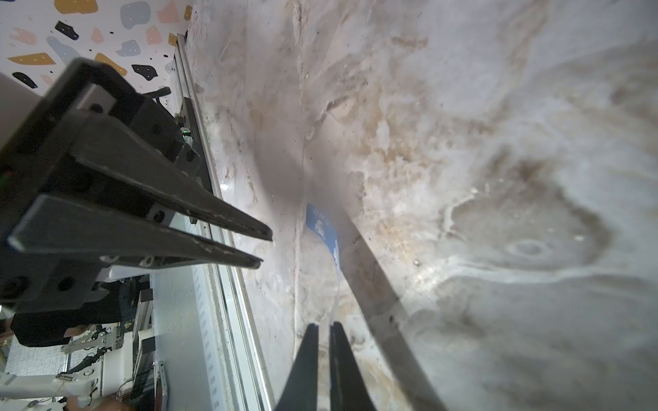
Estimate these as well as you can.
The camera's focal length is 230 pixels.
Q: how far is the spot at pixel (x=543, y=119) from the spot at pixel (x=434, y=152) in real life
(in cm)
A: 3.0 centimeters
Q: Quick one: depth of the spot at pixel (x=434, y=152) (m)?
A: 0.087 meters
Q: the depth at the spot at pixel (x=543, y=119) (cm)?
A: 6.5 centimeters
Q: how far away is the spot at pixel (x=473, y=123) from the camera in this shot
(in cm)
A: 7.8 centimeters
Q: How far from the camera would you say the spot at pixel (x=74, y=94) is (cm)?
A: 9.8 centimeters
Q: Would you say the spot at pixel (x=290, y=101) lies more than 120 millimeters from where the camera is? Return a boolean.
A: true
